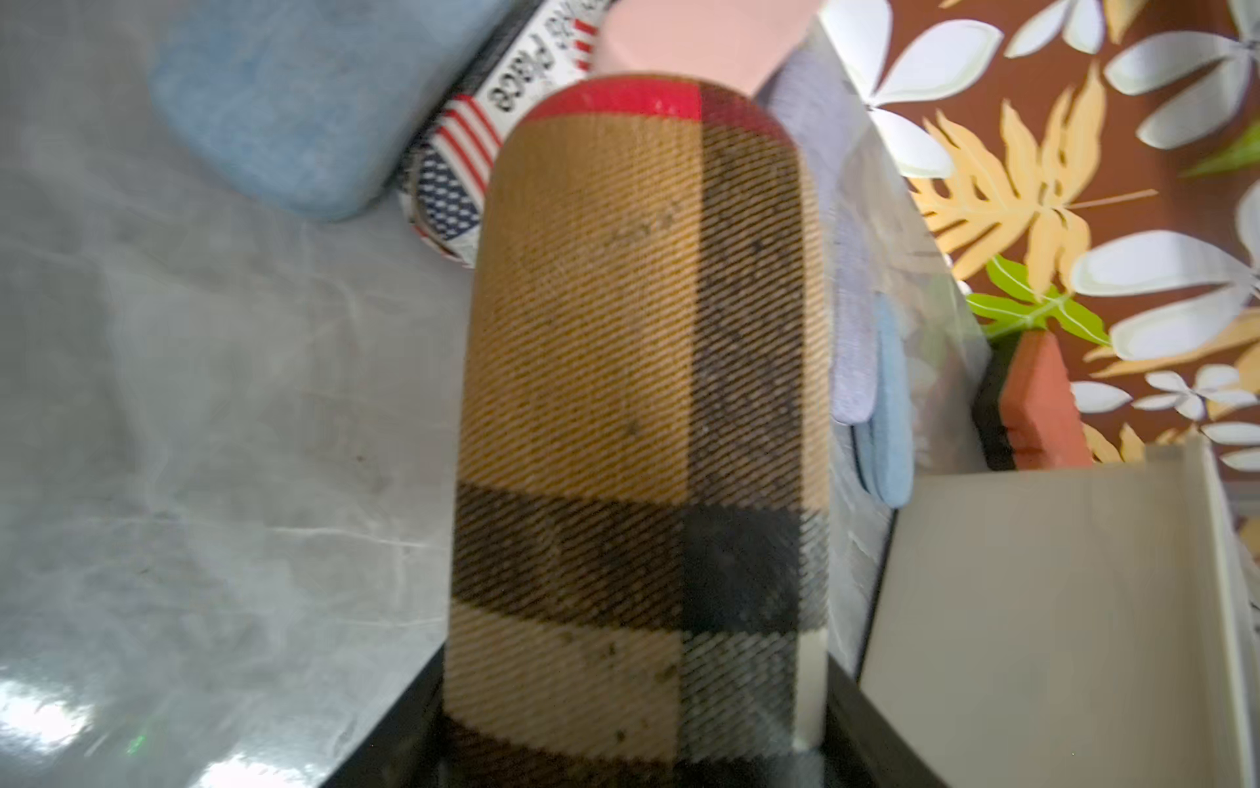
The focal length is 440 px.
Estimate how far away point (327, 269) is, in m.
0.165
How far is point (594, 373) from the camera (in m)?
0.064
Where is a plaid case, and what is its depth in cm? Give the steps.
Pixel: (641, 408)
Edge pixels: (463, 392), (829, 395)
Size in the image = sqrt((829 - 463)^2 + (395 - 392)^2) = 366 px
True size ≈ 5.7 cm
Depth = focal length * true size / size in the image = 440 * 5.7 / 366 = 6.9 cm
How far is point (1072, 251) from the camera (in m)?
0.502
